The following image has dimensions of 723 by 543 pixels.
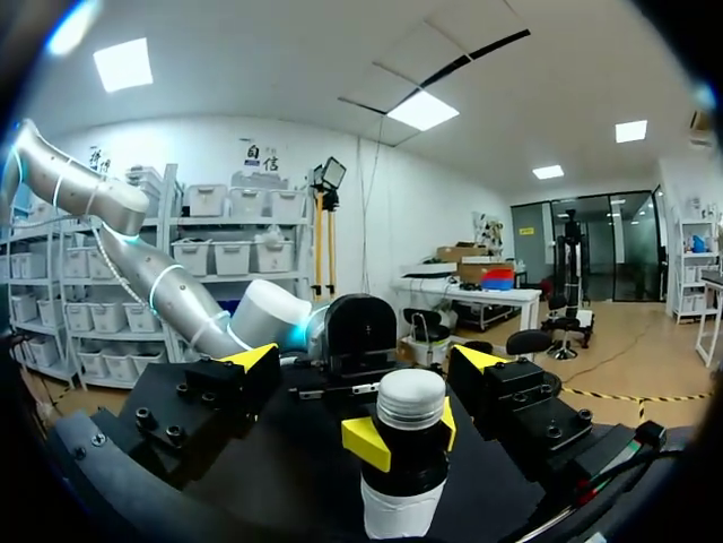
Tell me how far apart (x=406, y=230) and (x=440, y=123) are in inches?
52.48

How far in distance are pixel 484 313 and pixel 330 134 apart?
112.98 inches

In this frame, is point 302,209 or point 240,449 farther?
point 302,209

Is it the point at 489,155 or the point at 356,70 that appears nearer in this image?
the point at 356,70

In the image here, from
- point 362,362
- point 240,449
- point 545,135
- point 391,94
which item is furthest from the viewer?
point 545,135

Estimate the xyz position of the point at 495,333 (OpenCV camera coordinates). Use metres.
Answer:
(1.607, 0.786, 2.636)

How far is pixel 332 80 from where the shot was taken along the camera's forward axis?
58.00 inches

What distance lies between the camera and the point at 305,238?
1854 millimetres

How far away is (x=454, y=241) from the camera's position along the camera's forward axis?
331.0 cm

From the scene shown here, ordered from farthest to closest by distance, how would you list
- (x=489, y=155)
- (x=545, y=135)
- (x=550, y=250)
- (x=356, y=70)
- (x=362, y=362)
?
(x=550, y=250)
(x=489, y=155)
(x=545, y=135)
(x=356, y=70)
(x=362, y=362)

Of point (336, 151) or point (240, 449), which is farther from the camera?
point (336, 151)

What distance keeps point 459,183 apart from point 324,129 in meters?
2.231

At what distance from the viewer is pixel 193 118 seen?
146.8 centimetres

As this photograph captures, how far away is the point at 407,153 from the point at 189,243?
269.5 cm

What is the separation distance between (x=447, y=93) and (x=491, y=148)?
51.56 inches

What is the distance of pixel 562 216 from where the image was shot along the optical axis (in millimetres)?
3401

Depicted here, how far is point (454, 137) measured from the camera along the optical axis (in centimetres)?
239.9

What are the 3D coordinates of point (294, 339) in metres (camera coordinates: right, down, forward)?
(-0.107, 0.100, 0.324)

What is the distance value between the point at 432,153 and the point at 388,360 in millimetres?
3251

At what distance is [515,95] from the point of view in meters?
1.396

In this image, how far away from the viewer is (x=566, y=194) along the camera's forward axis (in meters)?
3.252

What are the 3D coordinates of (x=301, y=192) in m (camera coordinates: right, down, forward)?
(-0.525, -0.609, 1.741)

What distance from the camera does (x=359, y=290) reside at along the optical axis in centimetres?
253.2
